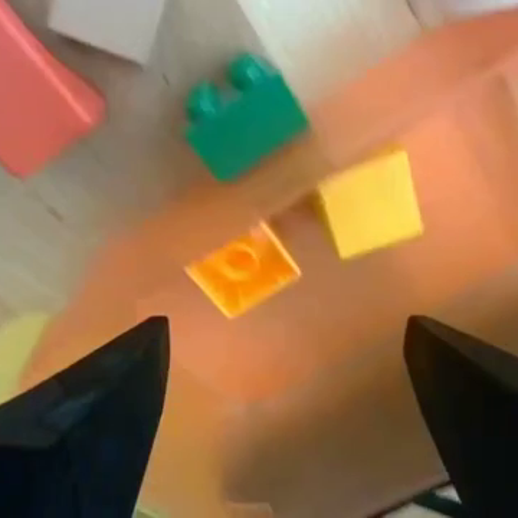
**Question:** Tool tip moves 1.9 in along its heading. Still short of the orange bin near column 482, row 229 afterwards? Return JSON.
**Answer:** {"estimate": true}

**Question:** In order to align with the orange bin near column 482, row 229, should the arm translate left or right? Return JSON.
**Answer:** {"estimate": "right"}

